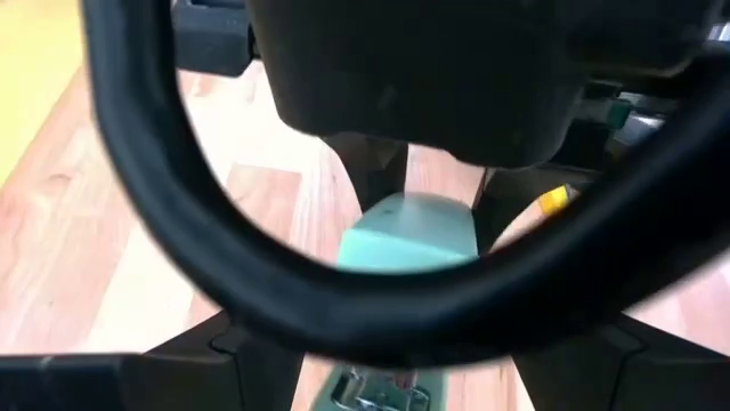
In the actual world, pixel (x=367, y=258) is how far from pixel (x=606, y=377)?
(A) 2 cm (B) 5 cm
B
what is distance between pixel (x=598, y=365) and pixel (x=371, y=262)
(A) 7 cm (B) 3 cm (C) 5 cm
C
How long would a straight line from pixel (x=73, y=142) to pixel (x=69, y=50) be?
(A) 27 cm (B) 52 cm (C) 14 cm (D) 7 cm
D
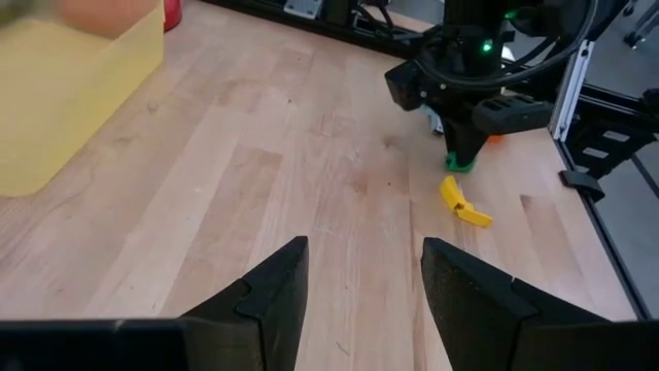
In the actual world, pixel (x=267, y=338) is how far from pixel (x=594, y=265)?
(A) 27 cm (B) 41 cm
B
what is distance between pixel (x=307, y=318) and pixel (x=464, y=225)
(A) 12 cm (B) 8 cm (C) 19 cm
C
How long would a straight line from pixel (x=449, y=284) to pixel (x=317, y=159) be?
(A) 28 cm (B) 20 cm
A
